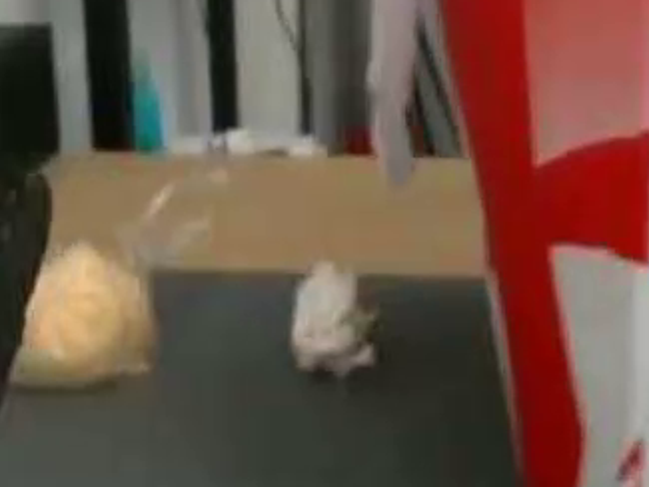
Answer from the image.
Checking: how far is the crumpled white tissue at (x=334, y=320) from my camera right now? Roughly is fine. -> approximately 54 cm
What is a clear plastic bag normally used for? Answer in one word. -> Holding
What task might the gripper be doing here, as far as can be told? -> Possibly picking up tabletop items
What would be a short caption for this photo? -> Crumpled items on a dark surface
